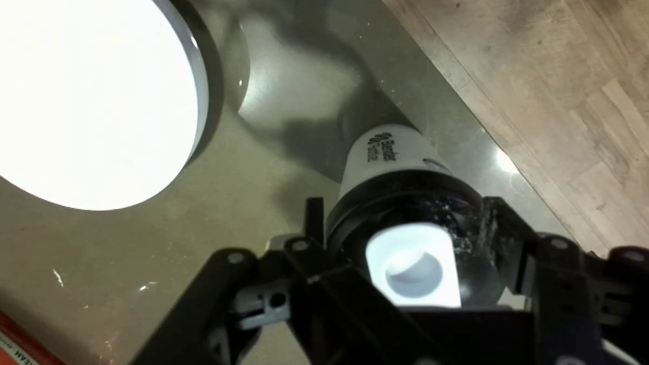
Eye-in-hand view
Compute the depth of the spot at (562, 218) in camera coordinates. Close to 137.1cm.
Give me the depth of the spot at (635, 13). Roughly 110.1cm.
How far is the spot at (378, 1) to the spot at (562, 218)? approx 137.0cm
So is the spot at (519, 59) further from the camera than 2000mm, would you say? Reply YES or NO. NO.
